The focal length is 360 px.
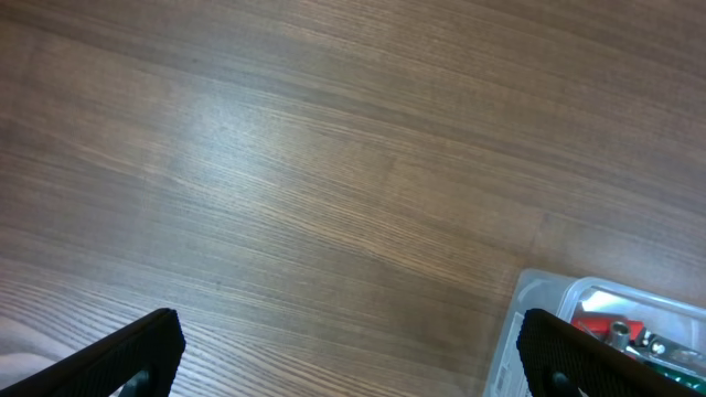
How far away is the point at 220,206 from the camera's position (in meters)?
0.352

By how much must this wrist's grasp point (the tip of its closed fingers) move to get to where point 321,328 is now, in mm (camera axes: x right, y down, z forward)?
(-32, 94, 260)

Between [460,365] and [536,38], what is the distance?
1.121 ft

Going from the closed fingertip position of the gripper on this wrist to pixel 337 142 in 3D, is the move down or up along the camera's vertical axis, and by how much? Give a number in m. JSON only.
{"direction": "up", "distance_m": 0.090}

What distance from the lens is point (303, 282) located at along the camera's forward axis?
0.355 meters

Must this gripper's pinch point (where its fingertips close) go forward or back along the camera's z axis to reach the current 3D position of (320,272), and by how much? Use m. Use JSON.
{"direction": "forward", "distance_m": 0.260}

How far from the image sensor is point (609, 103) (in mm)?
365

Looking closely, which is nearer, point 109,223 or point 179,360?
point 179,360

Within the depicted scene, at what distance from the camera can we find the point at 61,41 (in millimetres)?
346

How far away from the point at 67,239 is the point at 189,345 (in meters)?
0.157

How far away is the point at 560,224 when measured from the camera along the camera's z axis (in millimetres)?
363

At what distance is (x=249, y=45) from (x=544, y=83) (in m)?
0.299

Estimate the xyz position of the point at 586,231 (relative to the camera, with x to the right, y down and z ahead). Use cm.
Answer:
(23.8, 3.2, 36.4)

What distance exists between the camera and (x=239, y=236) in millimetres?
352

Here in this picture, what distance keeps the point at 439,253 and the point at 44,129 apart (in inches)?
16.01

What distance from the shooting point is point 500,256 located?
14.22 inches

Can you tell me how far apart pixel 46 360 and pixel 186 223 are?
190 mm

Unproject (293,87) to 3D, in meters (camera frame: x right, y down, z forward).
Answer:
(-0.060, -0.111, 0.354)

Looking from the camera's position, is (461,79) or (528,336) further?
(461,79)

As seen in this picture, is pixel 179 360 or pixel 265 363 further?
pixel 265 363

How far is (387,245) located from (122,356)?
0.297 meters

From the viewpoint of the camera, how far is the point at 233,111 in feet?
1.155

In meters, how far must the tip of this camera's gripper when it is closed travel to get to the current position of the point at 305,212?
0.265

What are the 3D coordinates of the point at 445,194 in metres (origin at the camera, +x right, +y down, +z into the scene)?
(0.091, -0.005, 0.359)

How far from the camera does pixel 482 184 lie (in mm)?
361
